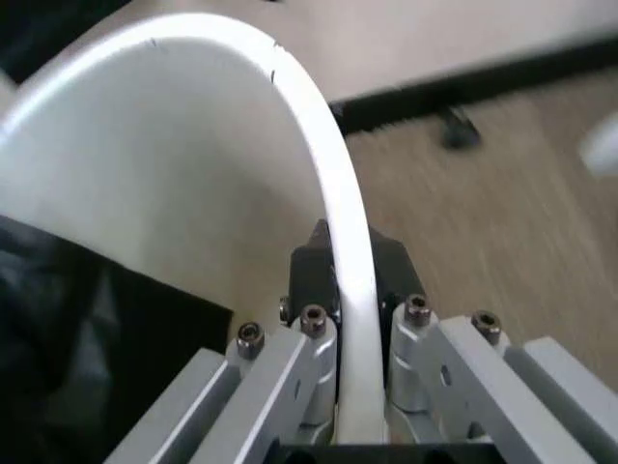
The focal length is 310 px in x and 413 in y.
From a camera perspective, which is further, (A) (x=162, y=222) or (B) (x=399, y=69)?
(B) (x=399, y=69)

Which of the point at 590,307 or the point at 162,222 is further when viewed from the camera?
the point at 590,307

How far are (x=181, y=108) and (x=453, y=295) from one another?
32.4 cm

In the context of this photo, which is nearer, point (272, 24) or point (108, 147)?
point (108, 147)

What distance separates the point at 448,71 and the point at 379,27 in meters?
0.100

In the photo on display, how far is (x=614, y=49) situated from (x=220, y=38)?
0.462 metres

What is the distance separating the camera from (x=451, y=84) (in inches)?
15.16

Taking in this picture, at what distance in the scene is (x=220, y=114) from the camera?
6.65 inches

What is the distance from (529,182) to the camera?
398 mm

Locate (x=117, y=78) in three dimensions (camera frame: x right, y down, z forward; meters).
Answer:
(-0.100, -0.062, 0.167)

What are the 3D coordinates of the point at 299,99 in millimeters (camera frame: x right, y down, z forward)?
(-2, -42, 131)

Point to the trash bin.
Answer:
(334, 202)

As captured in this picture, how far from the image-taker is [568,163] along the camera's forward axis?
0.399 metres

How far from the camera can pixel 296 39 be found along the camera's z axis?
0.347m

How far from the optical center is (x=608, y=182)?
0.384m

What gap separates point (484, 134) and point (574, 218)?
129mm

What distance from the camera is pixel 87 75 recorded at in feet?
0.544

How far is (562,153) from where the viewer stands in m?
0.404
